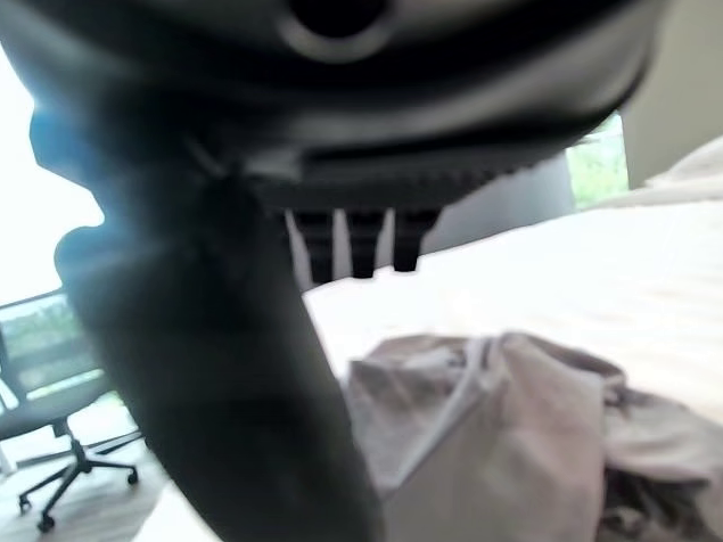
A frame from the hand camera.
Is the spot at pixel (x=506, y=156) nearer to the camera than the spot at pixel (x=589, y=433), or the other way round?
The spot at pixel (x=589, y=433) and the spot at pixel (x=506, y=156) differ in depth, and the closer of them is the spot at pixel (x=506, y=156).
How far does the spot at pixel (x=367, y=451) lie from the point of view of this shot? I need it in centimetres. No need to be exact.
The spot at pixel (x=367, y=451) appears at a camera distance of 14 cm.
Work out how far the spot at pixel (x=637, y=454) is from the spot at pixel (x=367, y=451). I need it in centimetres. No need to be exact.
The segment joining the spot at pixel (x=637, y=454) and the spot at pixel (x=367, y=451) has a length of 11 cm.
